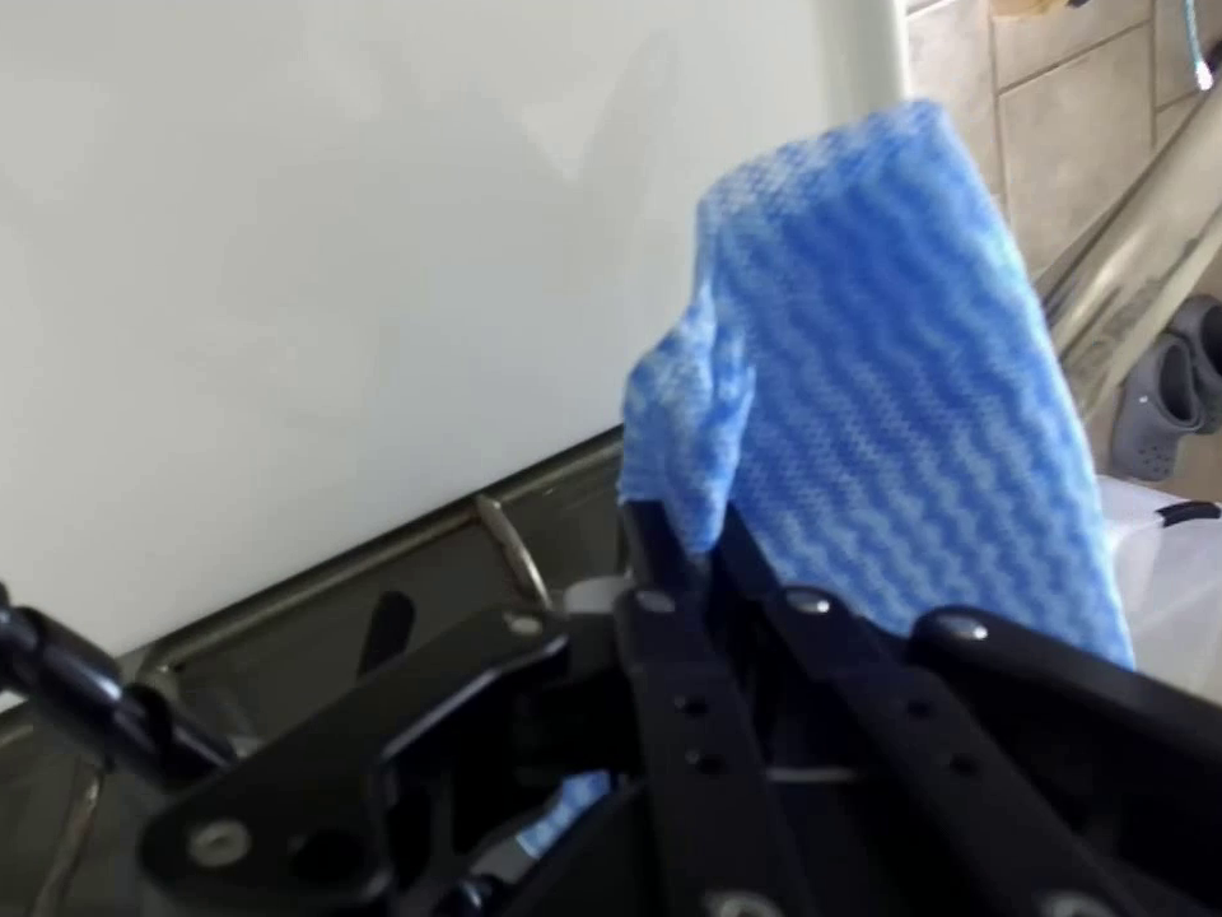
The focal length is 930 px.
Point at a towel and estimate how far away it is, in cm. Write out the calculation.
Location: (884, 383)
Opposite edges: (665, 506), (1061, 369)
Size in pixels = sqrt((1061 - 665)**2 + (506 - 369)**2) = 419 px
True size ~ 6.6 cm
Depth = focal length * true size / size in pixels = 930 * 6.6 / 419 = 14.6 cm
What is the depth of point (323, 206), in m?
0.23
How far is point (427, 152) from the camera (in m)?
0.23
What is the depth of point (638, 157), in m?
0.25
